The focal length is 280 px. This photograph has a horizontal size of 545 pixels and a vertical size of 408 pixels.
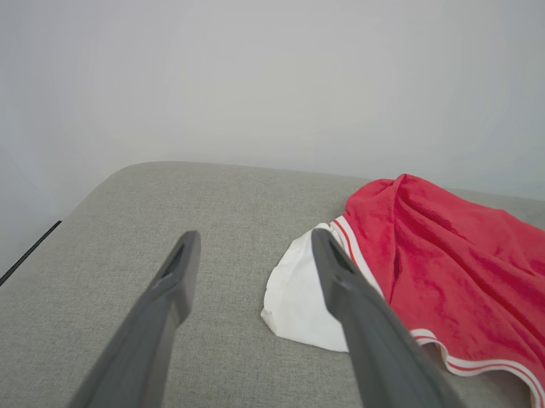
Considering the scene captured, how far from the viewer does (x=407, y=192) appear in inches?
13.81

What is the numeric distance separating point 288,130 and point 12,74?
0.61m

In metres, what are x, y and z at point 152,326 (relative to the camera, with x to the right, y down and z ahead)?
(-0.029, 0.030, 0.067)

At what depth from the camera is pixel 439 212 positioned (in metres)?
0.33

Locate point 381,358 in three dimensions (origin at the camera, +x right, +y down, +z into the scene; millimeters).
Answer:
(23, 33, 61)

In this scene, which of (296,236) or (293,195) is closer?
(296,236)

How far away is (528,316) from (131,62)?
0.69m

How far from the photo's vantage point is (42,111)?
0.60 metres

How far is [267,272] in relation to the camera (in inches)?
11.37

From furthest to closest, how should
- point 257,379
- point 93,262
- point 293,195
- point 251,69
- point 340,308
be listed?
1. point 251,69
2. point 293,195
3. point 93,262
4. point 257,379
5. point 340,308

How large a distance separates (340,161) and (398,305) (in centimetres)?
44.5

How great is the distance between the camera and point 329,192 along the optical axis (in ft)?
1.39

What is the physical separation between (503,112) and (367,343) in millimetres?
714

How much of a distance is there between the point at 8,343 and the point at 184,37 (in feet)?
1.71

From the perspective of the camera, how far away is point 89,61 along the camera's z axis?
53.2 centimetres

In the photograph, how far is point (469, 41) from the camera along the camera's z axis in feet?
1.64

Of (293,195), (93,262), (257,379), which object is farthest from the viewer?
(293,195)

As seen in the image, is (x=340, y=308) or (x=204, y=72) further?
(x=204, y=72)

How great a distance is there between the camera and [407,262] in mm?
293

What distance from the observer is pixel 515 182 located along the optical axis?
669mm

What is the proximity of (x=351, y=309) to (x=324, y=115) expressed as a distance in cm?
56.3

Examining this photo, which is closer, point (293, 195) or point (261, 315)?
point (261, 315)

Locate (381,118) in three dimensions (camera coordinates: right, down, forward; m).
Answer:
(0.227, -0.177, 0.590)
